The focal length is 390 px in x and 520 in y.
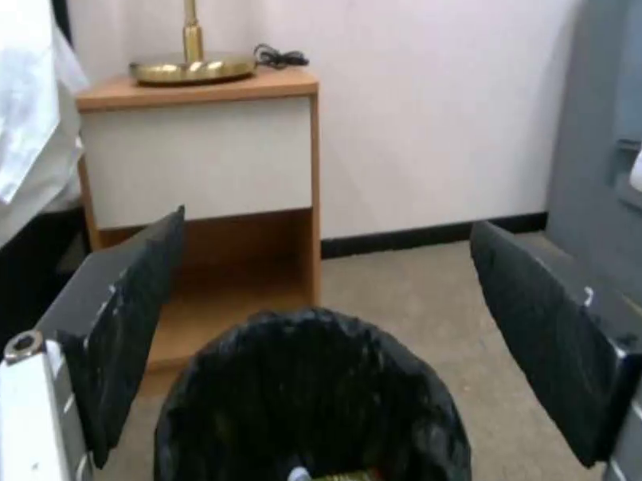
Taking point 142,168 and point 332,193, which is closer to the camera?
point 142,168

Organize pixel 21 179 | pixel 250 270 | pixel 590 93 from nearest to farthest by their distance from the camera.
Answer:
pixel 21 179, pixel 250 270, pixel 590 93

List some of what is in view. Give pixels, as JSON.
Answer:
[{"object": "bin", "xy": [313, 401]}]

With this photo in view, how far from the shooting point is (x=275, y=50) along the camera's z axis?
2.954 ft

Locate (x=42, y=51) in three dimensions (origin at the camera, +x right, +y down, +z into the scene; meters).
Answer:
(-0.295, -0.150, 0.386)

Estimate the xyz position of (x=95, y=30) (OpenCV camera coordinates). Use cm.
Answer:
(-53.2, -37.2, 87.0)

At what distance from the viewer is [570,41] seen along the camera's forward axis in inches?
45.30

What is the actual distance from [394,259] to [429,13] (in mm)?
517

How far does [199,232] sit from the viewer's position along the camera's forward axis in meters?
0.966

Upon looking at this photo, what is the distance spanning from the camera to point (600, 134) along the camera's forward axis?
107.3 centimetres

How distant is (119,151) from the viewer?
59.1cm

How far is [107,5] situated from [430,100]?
0.851 metres

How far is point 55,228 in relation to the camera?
672 mm

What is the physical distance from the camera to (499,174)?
4.019 ft

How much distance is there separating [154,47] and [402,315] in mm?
780

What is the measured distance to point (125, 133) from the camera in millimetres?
585

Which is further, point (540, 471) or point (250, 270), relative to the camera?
point (250, 270)

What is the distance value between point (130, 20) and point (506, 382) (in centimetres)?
102.9
